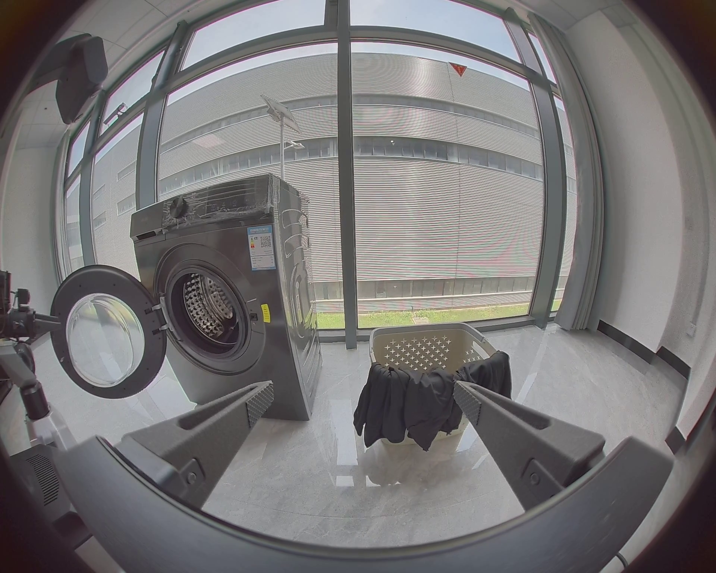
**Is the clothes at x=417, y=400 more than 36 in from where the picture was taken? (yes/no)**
no

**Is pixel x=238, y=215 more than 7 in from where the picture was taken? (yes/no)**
yes

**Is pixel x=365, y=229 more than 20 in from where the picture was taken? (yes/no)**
yes

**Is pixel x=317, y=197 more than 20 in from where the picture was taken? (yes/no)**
yes

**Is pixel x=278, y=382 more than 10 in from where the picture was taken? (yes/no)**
yes

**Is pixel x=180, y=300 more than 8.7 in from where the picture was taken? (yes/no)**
yes

